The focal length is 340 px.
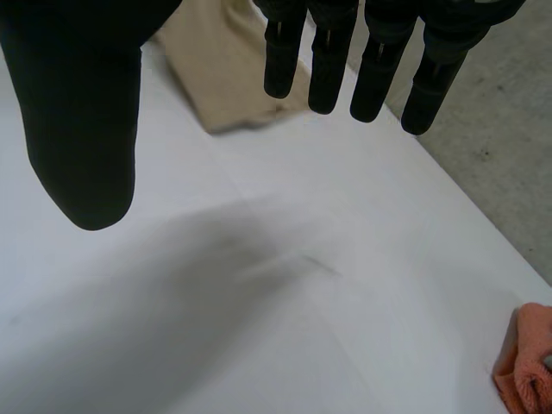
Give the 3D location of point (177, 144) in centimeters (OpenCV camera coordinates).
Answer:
(-8.3, -5.2, 29.4)

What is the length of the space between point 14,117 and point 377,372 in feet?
1.061

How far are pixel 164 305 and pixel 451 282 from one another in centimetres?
34.6

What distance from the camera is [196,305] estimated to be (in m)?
0.220

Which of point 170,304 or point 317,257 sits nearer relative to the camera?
point 170,304

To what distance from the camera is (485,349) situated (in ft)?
1.184

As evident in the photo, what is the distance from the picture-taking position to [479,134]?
2.097 feet

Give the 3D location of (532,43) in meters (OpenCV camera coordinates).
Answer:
(0.430, -0.266, 0.558)

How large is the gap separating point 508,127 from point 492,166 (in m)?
0.075

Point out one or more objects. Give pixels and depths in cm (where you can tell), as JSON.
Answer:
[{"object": "tan shirt", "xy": [225, 70]}, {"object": "orange cloth", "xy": [526, 363], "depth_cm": 33.0}]

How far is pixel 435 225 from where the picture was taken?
0.481 m

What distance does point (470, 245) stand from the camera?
51.0 cm

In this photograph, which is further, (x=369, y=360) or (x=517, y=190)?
(x=517, y=190)

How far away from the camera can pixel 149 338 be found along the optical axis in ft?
0.640

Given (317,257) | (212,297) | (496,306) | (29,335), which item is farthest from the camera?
(496,306)

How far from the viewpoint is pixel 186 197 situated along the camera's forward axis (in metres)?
0.266

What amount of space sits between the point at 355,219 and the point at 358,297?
99 millimetres

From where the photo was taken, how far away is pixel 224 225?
0.881 ft
